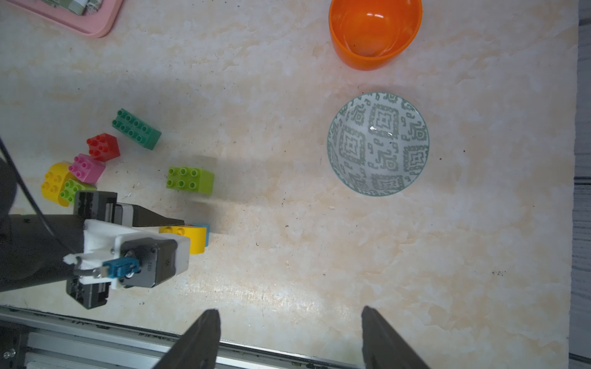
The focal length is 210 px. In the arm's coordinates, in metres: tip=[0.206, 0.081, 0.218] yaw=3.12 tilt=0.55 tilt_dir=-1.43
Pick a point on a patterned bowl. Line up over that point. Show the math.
Patterned bowl: pixel (378, 133)
Where the gripper would land: (306, 245)
Error right in the image ≈ 0.096 m
Error up in the image ≈ 0.141 m
Image right, in the arm's axes = (cos(yaw), sin(yaw)) = (cos(3.12), sin(3.12)) = (-1.000, 0.022)
Image up, in the arm's axes = (-sin(yaw), cos(yaw)) = (-0.022, -1.000)
Move = error right × image right + error up × image up = 0.096 × (-1.000, 0.022) + 0.141 × (-0.022, -1.000) = (-0.099, -0.139) m
New position = tip + move = (0.206, 0.081) + (-0.099, -0.139) = (0.107, -0.058) m
Length of the move = √((-0.099)² + (-0.139)²) = 0.171 m
Lined up already (within 0.02 m)? 0.171 ≥ 0.02, so no
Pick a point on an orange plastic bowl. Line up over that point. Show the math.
Orange plastic bowl: pixel (374, 27)
Where the gripper would land: (306, 245)
Error right in the image ≈ 0.091 m
Error up in the image ≈ 0.278 m
Image right, in the arm's axes = (cos(yaw), sin(yaw)) = (cos(3.12), sin(3.12)) = (-1.000, 0.022)
Image up, in the arm's axes = (-sin(yaw), cos(yaw)) = (-0.022, -1.000)
Move = error right × image right + error up × image up = 0.091 × (-1.000, 0.022) + 0.278 × (-0.022, -1.000) = (-0.097, -0.276) m
New position = tip + move = (0.206, 0.081) + (-0.097, -0.276) = (0.109, -0.195) m
Length of the move = √((-0.097)² + (-0.276)²) = 0.293 m
Lined up already (within 0.02 m)? 0.293 ≥ 0.02, so no
